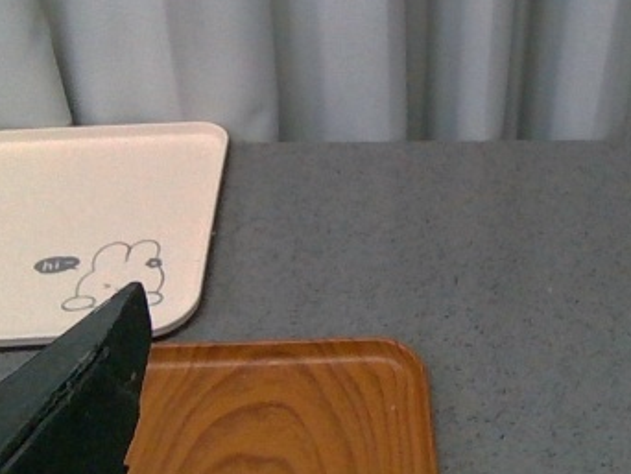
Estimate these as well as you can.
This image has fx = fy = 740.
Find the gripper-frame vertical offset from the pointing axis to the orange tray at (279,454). Down: 11.0 inches
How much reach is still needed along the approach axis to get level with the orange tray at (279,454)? 7.2 inches
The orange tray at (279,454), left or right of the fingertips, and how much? Left: 2.4 inches
